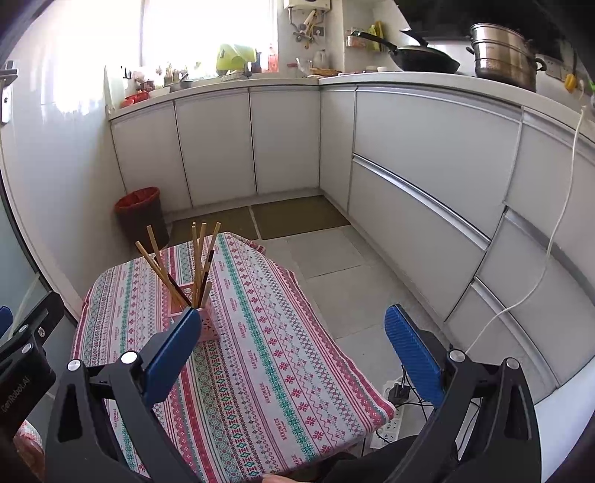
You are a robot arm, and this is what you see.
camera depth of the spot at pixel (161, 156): 41 inches
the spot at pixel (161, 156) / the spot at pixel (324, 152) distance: 37 inches
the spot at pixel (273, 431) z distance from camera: 11 inches
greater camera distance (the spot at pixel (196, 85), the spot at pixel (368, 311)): the spot at pixel (196, 85)
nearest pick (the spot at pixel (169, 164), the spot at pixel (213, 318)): the spot at pixel (213, 318)
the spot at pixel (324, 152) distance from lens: 50 inches
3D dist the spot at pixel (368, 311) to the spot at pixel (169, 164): 48 inches
